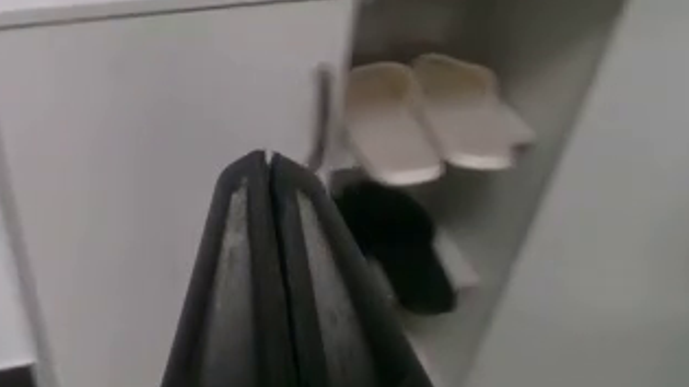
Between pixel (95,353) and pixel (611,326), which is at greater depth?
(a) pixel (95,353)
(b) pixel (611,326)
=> (b) pixel (611,326)
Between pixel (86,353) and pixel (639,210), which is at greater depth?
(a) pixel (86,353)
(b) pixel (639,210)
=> (b) pixel (639,210)
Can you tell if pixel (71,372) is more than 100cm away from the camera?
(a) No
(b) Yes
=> (a) No
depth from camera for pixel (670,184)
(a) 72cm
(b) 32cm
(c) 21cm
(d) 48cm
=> (a) 72cm
